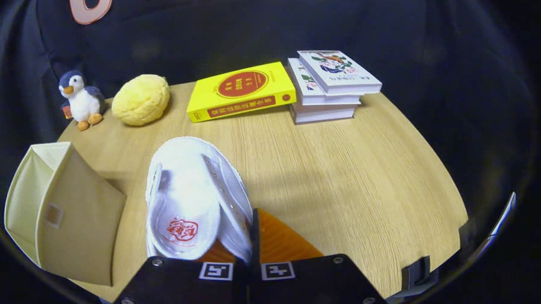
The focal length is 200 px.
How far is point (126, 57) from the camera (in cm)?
61.7
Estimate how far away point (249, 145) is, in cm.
38.5
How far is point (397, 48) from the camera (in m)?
0.555
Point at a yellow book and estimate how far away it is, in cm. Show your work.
Location: (247, 90)
Opposite edges: (189, 101), (290, 81)
Size in pixels = √((290 − 189)² + (101 − 81)²) = 103 px
True size ≈ 24.5 cm
Distance = focal length × true size / size in pixels = 200 × 24.5 / 103 = 47.6 cm
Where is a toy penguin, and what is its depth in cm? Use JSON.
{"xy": [86, 99], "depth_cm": 46.1}
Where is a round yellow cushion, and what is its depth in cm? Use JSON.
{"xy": [140, 102], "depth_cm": 42.0}
